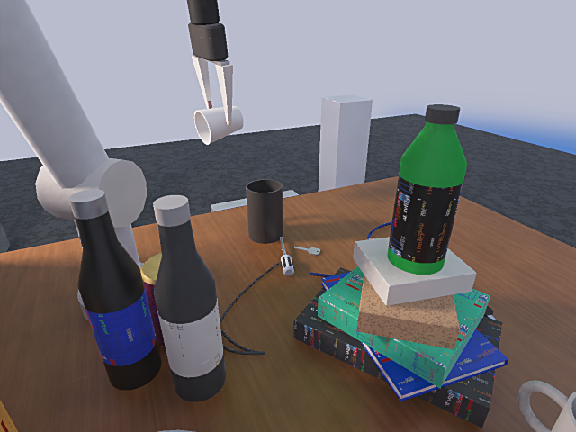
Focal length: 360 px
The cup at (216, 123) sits 72.5 centimetres from the camera.
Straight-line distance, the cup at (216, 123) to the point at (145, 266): 37.9 centimetres.
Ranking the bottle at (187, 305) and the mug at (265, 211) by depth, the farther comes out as the mug.
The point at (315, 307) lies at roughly 48.8 centimetres from the camera.
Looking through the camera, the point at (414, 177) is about 35.1 centimetres away.
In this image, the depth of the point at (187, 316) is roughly 34.4 centimetres.
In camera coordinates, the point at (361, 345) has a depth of 42.9 centimetres.
